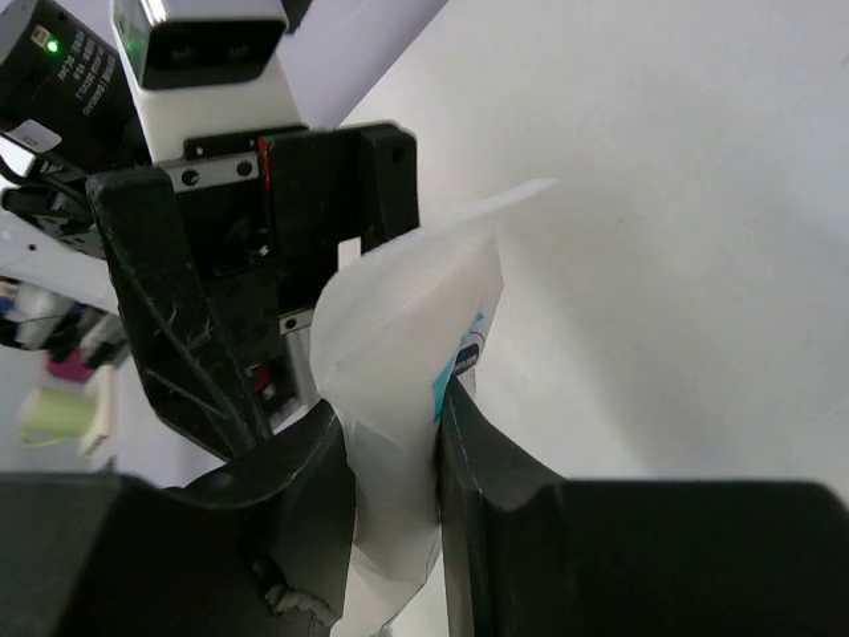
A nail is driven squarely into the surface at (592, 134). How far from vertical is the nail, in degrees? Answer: 0 degrees.
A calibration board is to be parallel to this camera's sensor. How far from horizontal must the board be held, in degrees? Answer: 46 degrees.
